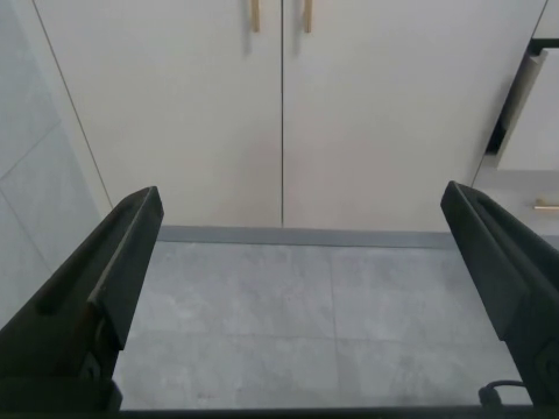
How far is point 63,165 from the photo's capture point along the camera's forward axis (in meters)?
0.73

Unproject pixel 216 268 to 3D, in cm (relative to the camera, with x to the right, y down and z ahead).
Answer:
(-16.1, 14.8, 94.5)

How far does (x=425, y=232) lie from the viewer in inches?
35.70

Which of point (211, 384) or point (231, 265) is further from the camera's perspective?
point (231, 265)

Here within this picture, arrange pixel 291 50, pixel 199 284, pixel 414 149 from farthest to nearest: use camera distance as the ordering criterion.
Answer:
pixel 199 284 → pixel 414 149 → pixel 291 50

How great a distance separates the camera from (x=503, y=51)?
0.62 m

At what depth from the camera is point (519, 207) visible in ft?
2.77

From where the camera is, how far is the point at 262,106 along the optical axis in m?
0.70

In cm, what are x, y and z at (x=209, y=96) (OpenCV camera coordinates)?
(-12.8, -20.5, 68.3)

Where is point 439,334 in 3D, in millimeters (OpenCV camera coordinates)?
(339, 266, 800)

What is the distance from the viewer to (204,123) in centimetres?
72.0

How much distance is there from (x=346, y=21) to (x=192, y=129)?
0.34 m

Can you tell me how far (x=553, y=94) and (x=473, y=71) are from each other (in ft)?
0.53

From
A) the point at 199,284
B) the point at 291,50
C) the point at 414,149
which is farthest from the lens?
the point at 199,284

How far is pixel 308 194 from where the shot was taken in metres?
0.83

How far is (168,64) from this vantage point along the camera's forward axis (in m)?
0.65

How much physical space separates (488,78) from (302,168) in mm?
369

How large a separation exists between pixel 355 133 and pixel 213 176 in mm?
306

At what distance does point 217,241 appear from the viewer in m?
1.01

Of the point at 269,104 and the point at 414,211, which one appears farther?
the point at 414,211

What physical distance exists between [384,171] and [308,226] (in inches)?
8.76

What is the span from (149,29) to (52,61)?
18.5 centimetres

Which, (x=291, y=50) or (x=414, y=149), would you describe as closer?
(x=291, y=50)
